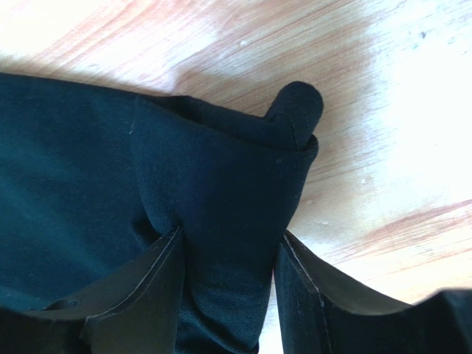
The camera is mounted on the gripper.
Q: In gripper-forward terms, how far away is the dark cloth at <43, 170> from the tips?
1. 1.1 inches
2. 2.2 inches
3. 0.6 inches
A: 1
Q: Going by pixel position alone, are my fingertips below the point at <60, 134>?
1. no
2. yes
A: 2
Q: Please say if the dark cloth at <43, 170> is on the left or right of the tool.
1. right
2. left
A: 2
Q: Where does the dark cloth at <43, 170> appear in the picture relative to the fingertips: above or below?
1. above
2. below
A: 1
